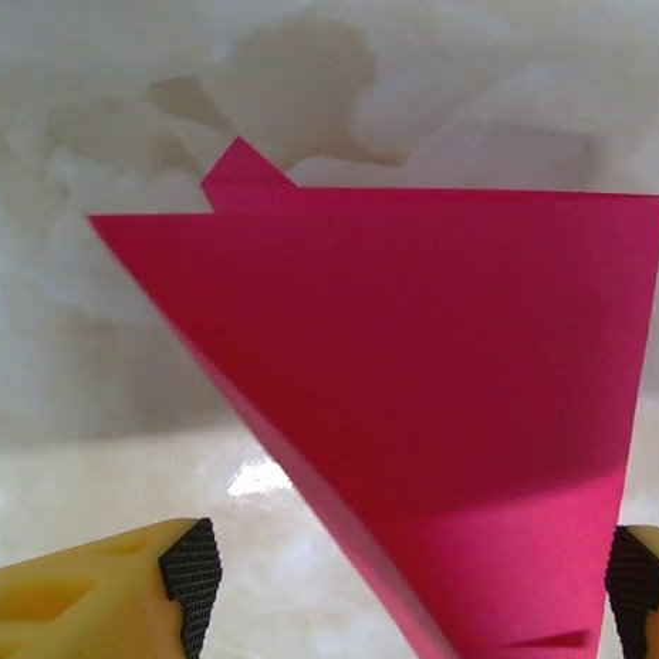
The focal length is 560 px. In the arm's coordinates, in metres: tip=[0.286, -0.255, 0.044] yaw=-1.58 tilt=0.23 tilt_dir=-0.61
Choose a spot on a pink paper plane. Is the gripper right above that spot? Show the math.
Pink paper plane: at (429, 348)
Where the gripper would land: (398, 473)
Gap right in the picture ~ 0.007 m
Gap up in the picture ~ 0.027 m
Picture right, in the arm's axes = (cos(yaw), sin(yaw)) = (cos(-1.58), sin(-1.58)) = (-0.009, -1.000)
Picture up, in the arm's axes = (-sin(yaw), cos(yaw)) = (1.000, -0.009)
Move = gap right * picture right + gap up * picture up = 0.007 * (-0.009, -1.000) + 0.027 * (1.000, -0.009) = (0.027, -0.007) m
Target = tip + move = (0.286, -0.255) + (0.027, -0.007) = (0.313, -0.262) m
Length of the move = sqrt(0.027**2 + (-0.007)**2) = 0.028 m
Lined up (within 0.02 m)? 0.028 >= 0.02, so no
